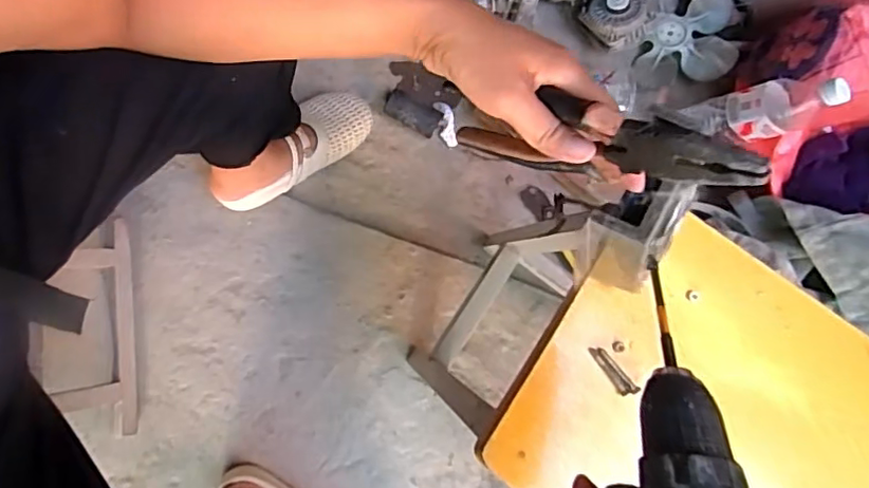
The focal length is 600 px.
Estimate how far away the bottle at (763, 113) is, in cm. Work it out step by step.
Edges: (689, 128), (846, 81)
True span ≈ 22.0 cm
Span in pixels = sqrt((846 - 689)^2 + (128 - 81)^2) = 164 px
Distance = focal length * true span / span in pixels = 600 * 22.0 / 164 = 80.5 cm
